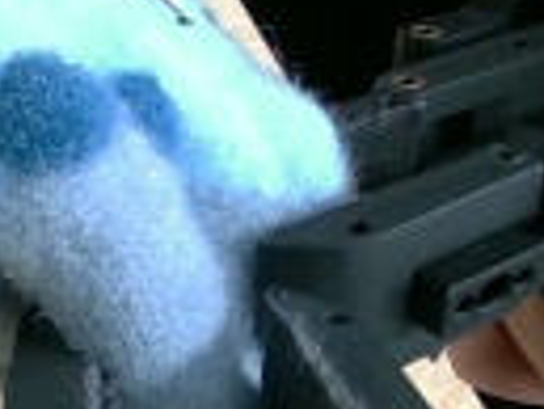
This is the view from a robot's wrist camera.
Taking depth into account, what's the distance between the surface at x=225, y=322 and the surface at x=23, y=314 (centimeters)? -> Looks like 2.1 centimeters.
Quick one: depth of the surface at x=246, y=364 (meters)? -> The camera is 0.096 meters from the surface at x=246, y=364.
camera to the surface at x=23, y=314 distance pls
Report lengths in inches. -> It's roughly 3.6 inches from the lens.
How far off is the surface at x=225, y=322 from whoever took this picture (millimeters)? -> Its depth is about 96 millimeters.
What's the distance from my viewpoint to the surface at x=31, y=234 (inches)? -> It's about 3.3 inches away.
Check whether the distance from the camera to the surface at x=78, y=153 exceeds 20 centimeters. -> no
